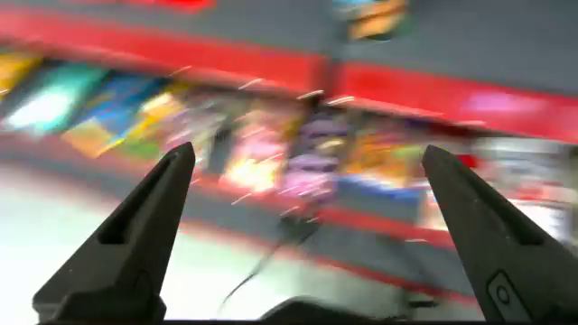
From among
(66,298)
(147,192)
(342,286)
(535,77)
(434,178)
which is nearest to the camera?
(66,298)

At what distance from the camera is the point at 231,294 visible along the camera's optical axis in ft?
3.429

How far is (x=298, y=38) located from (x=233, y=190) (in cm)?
45.2

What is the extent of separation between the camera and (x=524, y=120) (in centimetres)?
27.4

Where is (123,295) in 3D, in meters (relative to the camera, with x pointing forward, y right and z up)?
(0.068, -0.038, -0.029)

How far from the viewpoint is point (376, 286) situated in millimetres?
1011

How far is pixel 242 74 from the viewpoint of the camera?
31.4 centimetres

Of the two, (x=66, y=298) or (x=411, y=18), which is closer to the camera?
(x=66, y=298)

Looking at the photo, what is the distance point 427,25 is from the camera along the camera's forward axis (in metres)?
0.306

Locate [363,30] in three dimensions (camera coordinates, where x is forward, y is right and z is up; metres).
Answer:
(0.276, 0.071, 0.128)

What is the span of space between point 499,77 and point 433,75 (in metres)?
0.060

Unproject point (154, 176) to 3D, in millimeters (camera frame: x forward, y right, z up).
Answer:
(103, -46, -3)

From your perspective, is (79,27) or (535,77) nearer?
(535,77)

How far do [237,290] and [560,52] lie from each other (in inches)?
40.89

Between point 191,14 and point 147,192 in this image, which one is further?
point 191,14

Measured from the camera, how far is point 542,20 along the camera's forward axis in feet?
0.997

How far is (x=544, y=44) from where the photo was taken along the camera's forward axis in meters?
0.289

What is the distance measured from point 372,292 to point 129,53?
987 mm

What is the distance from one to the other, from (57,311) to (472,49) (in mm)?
354

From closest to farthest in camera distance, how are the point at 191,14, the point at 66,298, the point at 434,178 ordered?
1. the point at 66,298
2. the point at 434,178
3. the point at 191,14

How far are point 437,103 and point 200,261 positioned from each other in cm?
103.0

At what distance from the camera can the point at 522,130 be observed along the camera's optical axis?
10.98 inches

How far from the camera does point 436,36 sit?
0.298 m
